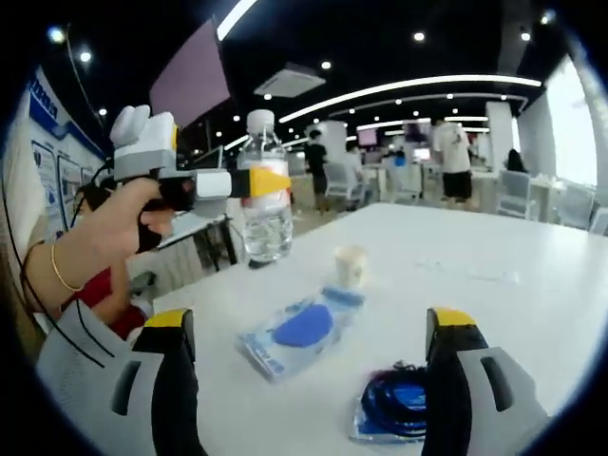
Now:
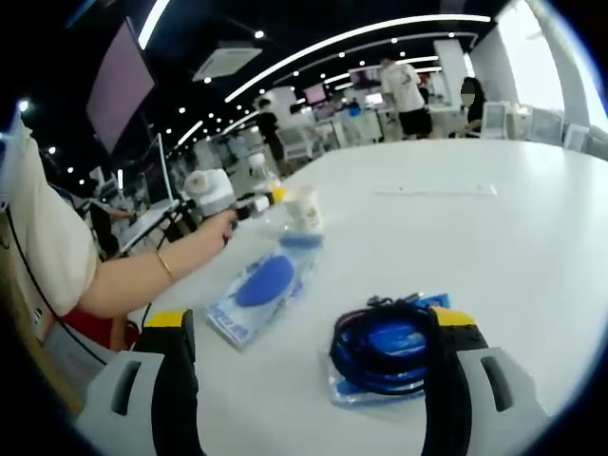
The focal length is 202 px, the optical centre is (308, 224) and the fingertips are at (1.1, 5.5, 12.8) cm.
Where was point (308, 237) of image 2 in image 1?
[350, 295]
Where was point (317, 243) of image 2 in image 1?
[357, 303]
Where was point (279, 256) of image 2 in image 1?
[320, 306]
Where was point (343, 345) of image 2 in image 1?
[375, 396]
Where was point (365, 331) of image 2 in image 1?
[391, 386]
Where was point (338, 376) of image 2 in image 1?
[362, 419]
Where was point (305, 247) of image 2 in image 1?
[346, 304]
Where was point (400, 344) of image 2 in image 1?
[416, 401]
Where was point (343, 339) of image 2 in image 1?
[375, 392]
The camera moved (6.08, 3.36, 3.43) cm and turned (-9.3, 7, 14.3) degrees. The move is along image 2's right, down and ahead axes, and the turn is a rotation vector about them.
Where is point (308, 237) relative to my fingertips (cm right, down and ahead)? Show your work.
In image 1: (350, 295)
Lens distortion: too large to triangulate
Depth by eye: about 34.7 cm
Right of the camera = (x - centre x) * depth / focal length = (308 - 308) * 34.7 / 202 = 0.0 cm
Down from the camera = (y - centre y) * depth / focal length = (237 - 224) * 34.7 / 202 = 2.2 cm
Offset = (right, down, depth) - fingertips = (0.0, 2.2, 34.7) - (1.1, 5.5, 12.8) = (-1.1, -3.3, 21.9) cm
Is that point where the fingertips would close? no
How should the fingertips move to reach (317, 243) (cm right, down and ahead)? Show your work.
In image 1: (357, 303)
Lens distortion: too large to triangulate
Depth by eye: about 33.3 cm
Right of the camera = (x - centre x) * depth / focal length = (317 - 308) * 33.3 / 202 = 1.5 cm
Down from the camera = (y - centre y) * depth / focal length = (243 - 224) * 33.3 / 202 = 3.1 cm
Offset = (right, down, depth) - fingertips = (1.5, 3.1, 33.3) - (1.1, 5.5, 12.8) = (0.4, -2.4, 20.5) cm
Is that point where the fingertips would close? no
